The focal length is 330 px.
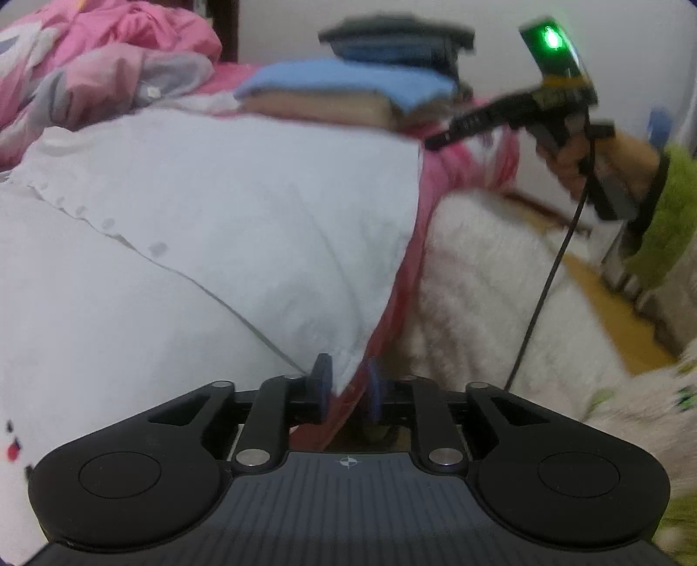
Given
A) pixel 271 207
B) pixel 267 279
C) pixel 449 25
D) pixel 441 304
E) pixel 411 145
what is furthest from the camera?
pixel 449 25

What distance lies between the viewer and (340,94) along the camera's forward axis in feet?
1.07

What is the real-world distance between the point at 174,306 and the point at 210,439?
9.2 centimetres

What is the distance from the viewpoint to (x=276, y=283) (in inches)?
6.37

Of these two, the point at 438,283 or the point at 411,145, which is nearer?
the point at 438,283

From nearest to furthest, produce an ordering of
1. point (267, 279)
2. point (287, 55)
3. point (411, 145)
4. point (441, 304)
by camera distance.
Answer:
1. point (267, 279)
2. point (441, 304)
3. point (411, 145)
4. point (287, 55)

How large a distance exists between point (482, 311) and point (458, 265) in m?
0.04

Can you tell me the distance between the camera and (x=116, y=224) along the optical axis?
0.606 ft

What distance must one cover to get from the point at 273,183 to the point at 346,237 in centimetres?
7.1

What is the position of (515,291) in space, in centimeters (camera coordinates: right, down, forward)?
(13.9, 0.6, 24.8)

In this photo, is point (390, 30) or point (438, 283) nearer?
point (438, 283)

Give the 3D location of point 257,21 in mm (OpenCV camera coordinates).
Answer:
(-543, -1551, 1394)

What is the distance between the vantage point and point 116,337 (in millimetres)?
122

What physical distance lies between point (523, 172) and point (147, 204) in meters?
1.46

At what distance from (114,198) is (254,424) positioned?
0.25 m

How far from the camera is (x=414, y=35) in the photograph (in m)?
0.44

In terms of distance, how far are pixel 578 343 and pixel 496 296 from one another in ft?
0.28

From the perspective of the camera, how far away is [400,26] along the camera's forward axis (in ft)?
1.43

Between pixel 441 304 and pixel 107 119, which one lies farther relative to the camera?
pixel 107 119

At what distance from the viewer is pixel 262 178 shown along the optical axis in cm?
22.3

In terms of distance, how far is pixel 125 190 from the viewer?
220mm

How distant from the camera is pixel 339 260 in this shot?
187mm

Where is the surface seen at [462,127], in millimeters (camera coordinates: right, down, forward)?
(96, -134, 242)
